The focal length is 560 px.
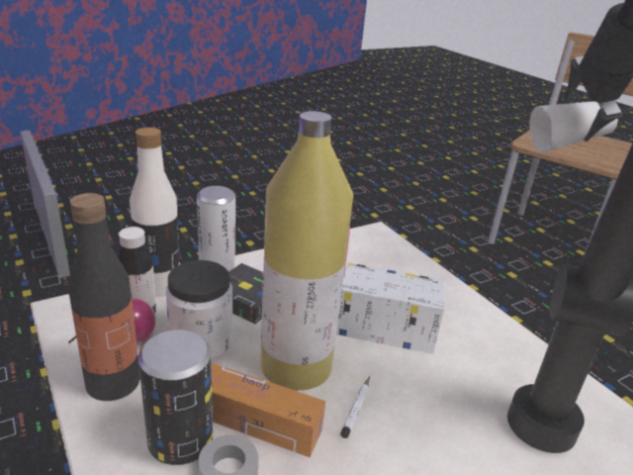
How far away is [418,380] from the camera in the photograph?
67.5cm

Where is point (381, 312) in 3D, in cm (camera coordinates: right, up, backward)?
(8.1, -9.4, -70.3)

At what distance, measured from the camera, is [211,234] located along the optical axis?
2.536 ft

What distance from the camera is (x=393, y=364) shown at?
695mm

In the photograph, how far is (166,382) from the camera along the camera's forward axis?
483mm

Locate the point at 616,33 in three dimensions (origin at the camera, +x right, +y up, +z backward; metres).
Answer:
(0.356, 0.243, -0.675)

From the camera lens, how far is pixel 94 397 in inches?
23.81

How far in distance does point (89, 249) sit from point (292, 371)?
0.843 feet

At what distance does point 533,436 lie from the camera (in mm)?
591

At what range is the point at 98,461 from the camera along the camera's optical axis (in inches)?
21.22

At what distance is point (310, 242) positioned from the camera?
1.788ft

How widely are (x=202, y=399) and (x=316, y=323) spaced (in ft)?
0.486

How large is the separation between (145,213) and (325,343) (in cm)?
28.6

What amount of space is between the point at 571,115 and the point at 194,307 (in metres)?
0.601

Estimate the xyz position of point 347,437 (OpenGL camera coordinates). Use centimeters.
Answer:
(3.2, -21.0, -58.7)

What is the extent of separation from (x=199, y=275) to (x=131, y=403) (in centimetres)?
15.9

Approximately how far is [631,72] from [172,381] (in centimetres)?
66.7

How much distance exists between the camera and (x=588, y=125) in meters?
0.828
